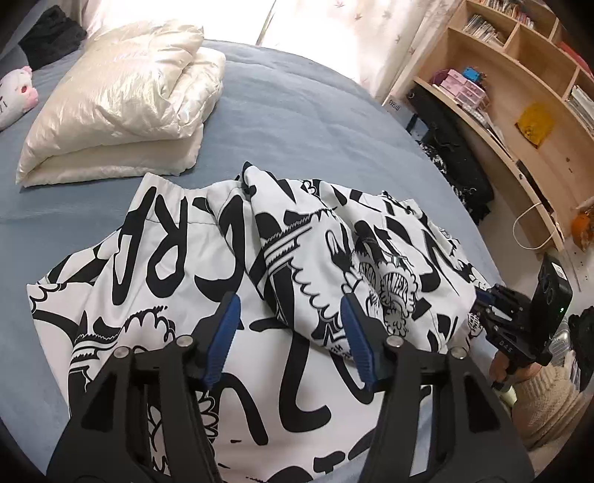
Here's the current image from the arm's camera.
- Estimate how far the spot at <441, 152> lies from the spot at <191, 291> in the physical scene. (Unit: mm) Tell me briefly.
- 1524 millimetres
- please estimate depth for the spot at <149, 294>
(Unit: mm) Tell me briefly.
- That's 177 millimetres.
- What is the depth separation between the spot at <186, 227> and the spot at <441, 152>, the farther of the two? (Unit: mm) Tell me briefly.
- 918 millimetres more distance.
